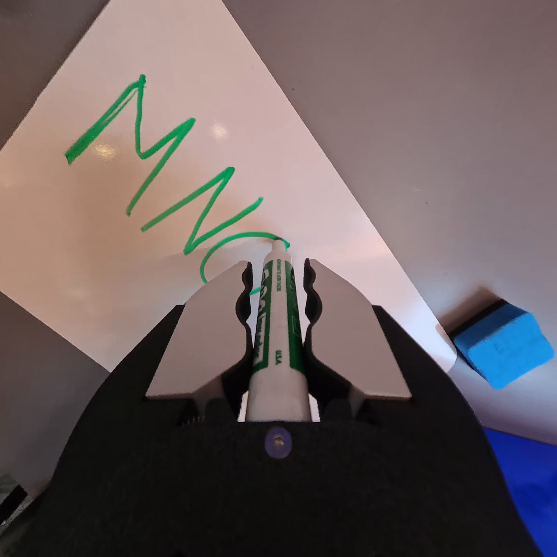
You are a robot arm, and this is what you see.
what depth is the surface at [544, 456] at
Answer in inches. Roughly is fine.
8
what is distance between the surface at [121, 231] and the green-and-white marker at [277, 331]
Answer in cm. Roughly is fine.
14
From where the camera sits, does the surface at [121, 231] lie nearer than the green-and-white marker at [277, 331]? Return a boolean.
False
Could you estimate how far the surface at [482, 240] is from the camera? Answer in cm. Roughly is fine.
16
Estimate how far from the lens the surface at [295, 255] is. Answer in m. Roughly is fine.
0.16
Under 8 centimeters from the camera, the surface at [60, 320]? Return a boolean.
False
